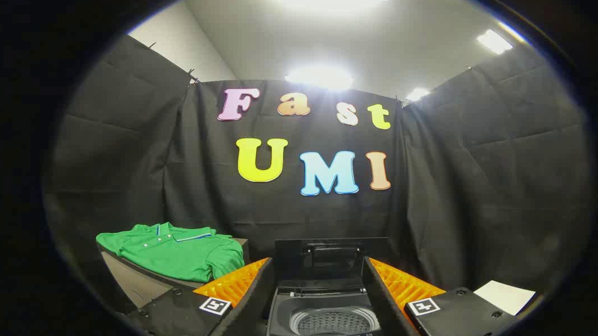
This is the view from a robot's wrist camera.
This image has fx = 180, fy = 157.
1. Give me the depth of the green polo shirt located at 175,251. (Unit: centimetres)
31.3 centimetres
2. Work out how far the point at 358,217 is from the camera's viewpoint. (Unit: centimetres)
109.1 centimetres
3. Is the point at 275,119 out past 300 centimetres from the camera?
no
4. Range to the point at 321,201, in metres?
1.098 metres
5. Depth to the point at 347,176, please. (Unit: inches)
45.3 inches
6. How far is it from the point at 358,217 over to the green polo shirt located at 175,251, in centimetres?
104.4 centimetres
